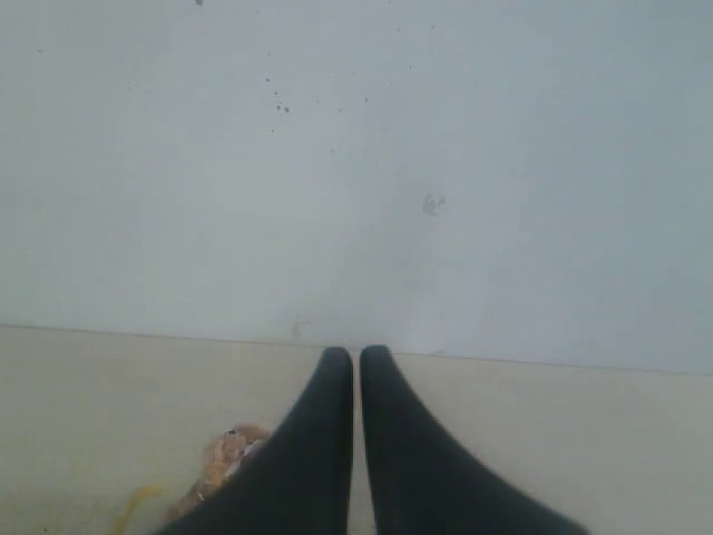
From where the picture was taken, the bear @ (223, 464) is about 43.1 centimeters away.
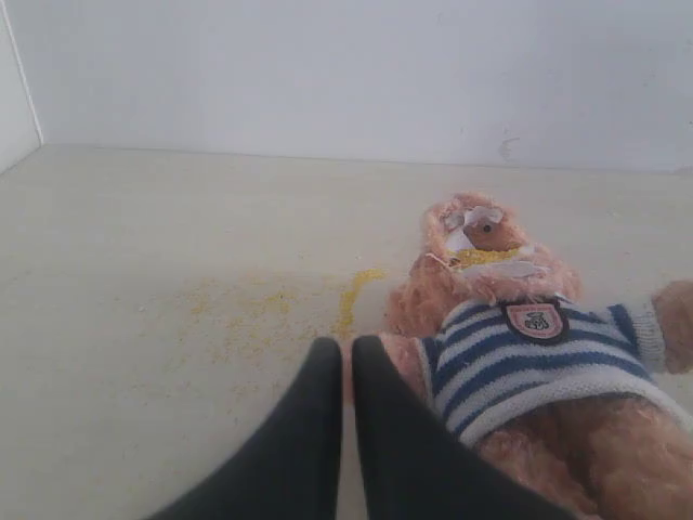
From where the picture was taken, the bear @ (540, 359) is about 26.0 centimeters away.
